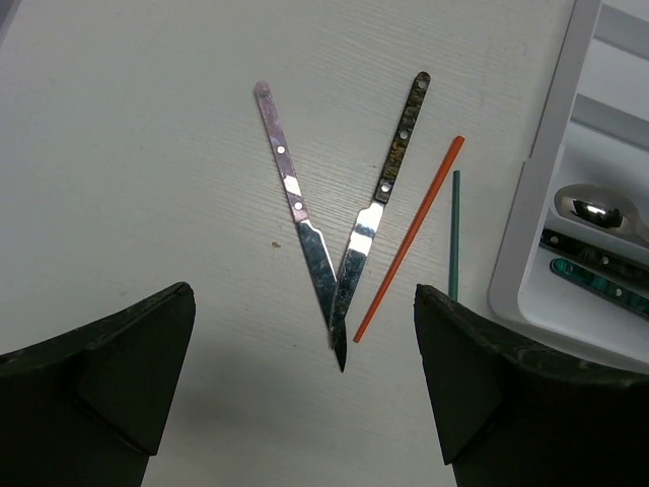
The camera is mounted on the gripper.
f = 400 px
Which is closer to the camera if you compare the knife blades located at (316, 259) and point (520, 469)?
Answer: Looks like point (520, 469).
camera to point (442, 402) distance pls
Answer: The camera is 11.6 centimetres from point (442, 402).
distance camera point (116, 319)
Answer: 10.5 centimetres from the camera.
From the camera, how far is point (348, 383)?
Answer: Point (348, 383) sits about 31.1 centimetres away.
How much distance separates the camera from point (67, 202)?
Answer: 30.2 centimetres.
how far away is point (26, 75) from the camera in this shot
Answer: Looks like 30.5 centimetres.
